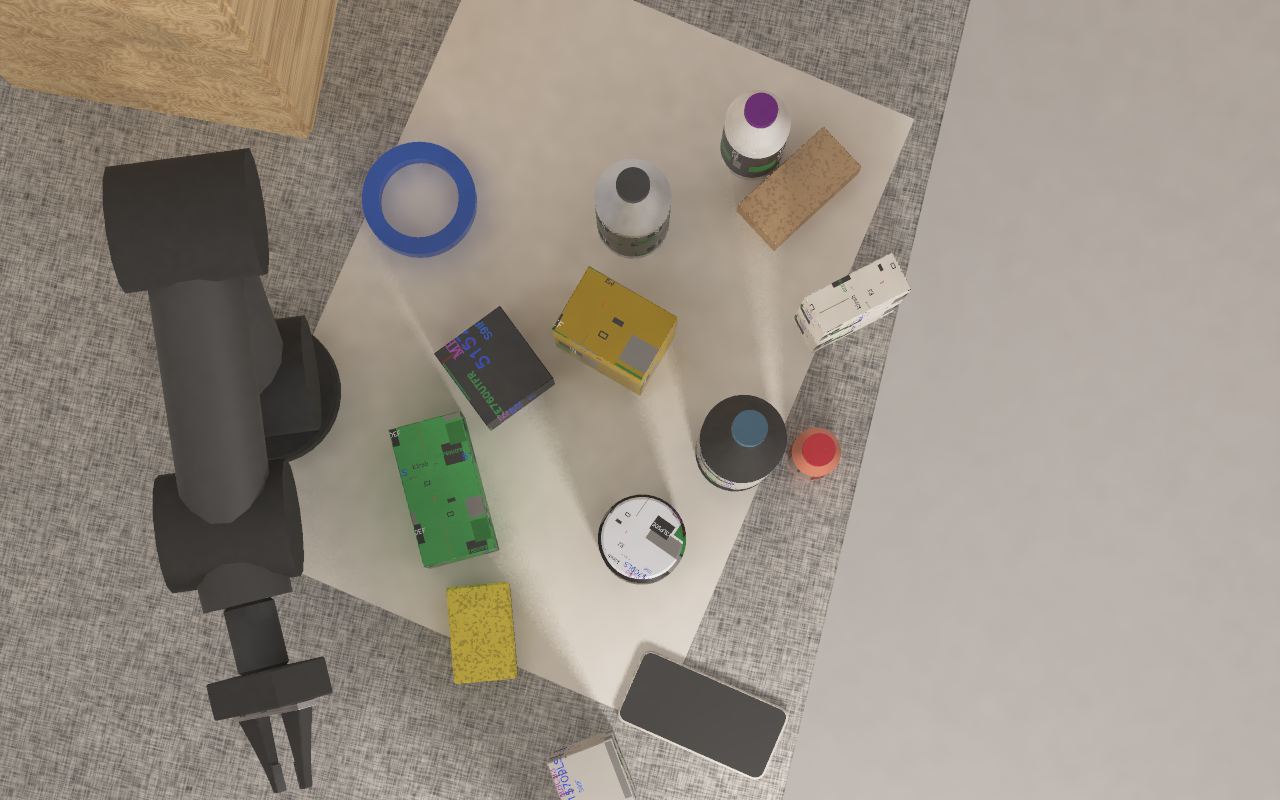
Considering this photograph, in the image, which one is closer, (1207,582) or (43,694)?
(43,694)

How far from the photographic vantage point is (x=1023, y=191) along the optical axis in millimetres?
3113

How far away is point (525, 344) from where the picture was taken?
7.512ft

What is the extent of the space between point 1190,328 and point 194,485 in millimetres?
1475

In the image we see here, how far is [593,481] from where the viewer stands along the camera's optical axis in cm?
234.2

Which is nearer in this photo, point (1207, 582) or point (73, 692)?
point (73, 692)

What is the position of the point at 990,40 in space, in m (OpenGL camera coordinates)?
(0.447, 0.458, -3.129)

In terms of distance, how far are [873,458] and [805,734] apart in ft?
1.163

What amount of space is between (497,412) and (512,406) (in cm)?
1.5

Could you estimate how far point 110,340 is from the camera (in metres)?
2.352

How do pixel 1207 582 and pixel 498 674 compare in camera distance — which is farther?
pixel 1207 582

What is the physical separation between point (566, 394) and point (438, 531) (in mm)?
193

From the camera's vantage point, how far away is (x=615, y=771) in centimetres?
212.6

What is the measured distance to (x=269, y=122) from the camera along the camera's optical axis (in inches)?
91.29

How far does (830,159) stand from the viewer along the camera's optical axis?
2.327 meters

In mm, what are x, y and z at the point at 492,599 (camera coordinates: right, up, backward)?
(-138, -187, -2301)

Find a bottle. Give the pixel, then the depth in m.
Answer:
(754, 134), 2.209 m

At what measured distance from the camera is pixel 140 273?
1.960 meters
